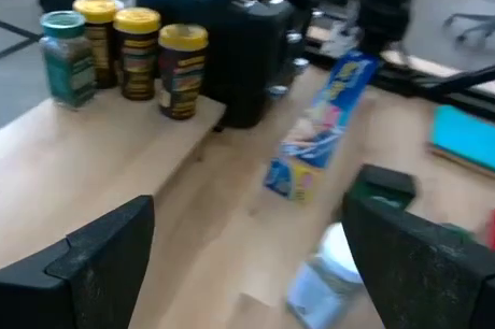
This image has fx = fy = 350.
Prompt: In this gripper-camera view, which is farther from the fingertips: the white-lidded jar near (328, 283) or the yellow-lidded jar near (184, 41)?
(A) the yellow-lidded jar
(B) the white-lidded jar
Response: (A) the yellow-lidded jar

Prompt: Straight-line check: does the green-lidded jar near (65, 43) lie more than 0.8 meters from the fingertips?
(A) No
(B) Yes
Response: (A) No

